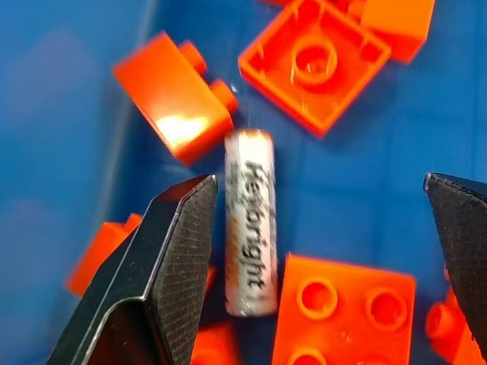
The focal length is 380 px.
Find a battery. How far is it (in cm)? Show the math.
Position in the image: (251, 281)
Edge pixels: (251, 129), (251, 315)
Size in pixels = 315 - 129 = 186 px
Actual size ≈ 5.3 cm
Distance from the camera = focal length · actual size / size in pixels = 380 · 5.3 / 186 = 10.8 cm
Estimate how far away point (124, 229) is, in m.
0.103
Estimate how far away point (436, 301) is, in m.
0.112
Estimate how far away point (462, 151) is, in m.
0.120
